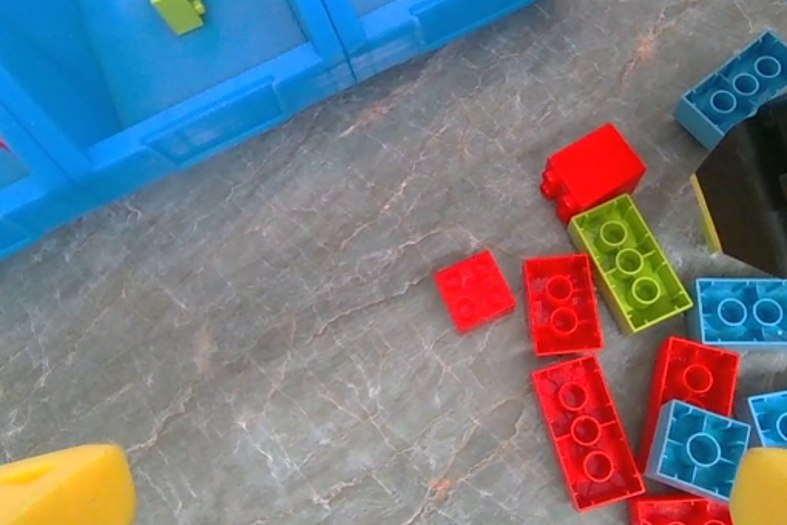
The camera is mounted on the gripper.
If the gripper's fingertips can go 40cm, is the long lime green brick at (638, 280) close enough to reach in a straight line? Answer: yes
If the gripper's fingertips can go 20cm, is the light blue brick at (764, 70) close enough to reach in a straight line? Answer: no
